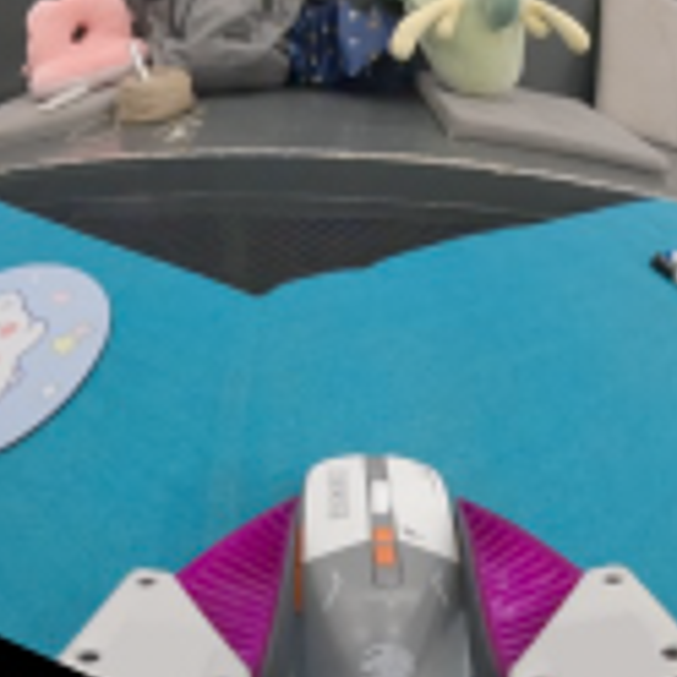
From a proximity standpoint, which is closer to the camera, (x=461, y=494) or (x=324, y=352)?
(x=461, y=494)

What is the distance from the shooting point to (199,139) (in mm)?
640

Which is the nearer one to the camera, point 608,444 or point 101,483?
point 101,483

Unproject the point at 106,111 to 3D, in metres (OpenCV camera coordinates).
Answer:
(-0.447, -0.416, 0.745)

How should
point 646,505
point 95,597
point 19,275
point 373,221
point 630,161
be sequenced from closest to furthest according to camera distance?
1. point 95,597
2. point 646,505
3. point 19,275
4. point 373,221
5. point 630,161

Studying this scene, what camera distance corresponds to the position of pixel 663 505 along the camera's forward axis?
204 mm

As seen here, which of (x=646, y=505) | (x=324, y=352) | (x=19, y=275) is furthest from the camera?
(x=19, y=275)

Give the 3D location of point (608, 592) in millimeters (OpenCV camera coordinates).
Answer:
(59, 59, 84)

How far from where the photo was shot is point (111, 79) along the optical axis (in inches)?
32.20

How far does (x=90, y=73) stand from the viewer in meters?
0.781

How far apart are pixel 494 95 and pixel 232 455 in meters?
0.881

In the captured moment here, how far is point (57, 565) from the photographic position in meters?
0.169

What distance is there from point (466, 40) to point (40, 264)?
0.772m

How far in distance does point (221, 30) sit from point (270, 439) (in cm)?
89.7

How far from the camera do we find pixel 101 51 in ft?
2.608

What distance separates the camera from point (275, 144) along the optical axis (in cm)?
62.3

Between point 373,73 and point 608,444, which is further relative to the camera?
point 373,73

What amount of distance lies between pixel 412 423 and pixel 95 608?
18.5 centimetres

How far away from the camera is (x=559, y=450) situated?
236 millimetres

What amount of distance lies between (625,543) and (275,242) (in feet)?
1.940

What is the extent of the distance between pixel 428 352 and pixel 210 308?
0.494ft

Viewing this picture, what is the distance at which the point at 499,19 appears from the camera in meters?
0.663

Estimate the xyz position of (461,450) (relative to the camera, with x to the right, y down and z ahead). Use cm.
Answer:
(6.2, 5.8, 23.6)
